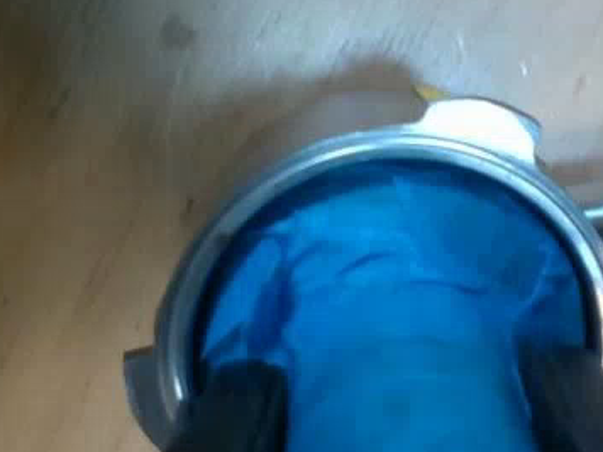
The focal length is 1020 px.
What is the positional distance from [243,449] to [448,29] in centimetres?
8.6

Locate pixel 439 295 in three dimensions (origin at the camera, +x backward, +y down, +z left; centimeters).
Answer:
(-11.2, 0.8, -1.5)

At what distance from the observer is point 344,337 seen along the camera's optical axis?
10.6cm

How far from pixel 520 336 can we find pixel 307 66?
6.0 centimetres

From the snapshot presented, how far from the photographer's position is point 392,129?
126 mm

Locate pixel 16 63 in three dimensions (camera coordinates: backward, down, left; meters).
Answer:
(-0.153, -0.024, 0.041)

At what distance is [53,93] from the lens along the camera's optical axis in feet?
0.505

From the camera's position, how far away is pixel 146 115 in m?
0.156

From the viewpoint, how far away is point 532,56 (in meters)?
0.160

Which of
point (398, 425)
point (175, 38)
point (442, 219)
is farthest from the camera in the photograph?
point (175, 38)

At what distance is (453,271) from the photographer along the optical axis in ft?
0.379

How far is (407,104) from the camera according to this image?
0.451 ft

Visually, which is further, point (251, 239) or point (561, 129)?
point (561, 129)

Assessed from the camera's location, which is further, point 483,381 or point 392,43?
point 392,43

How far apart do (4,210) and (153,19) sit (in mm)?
36

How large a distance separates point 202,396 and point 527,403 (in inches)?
1.35

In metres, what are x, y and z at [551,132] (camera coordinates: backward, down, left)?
(-0.163, -0.015, -0.040)

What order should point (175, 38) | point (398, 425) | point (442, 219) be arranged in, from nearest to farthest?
1. point (398, 425)
2. point (442, 219)
3. point (175, 38)

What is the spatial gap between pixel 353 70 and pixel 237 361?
0.192 ft

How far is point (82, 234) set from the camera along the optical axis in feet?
0.521

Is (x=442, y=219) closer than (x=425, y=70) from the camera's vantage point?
Yes

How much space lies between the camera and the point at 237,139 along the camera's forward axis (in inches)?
6.22

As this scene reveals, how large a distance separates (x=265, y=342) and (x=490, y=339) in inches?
1.00
